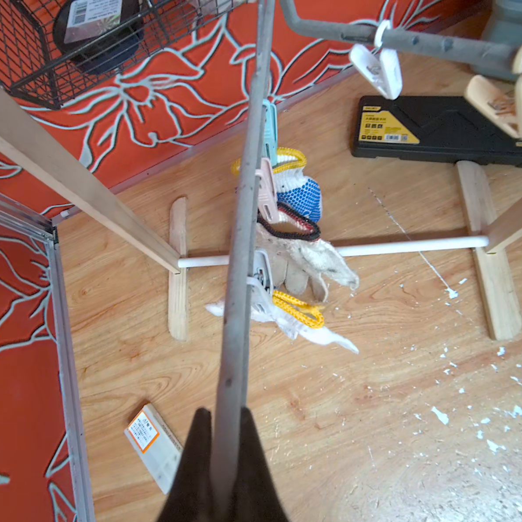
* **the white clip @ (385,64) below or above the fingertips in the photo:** above
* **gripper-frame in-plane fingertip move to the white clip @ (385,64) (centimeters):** 12 to the right, then 11 up
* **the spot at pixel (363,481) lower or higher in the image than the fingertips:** lower
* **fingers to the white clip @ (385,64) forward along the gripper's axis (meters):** 0.19
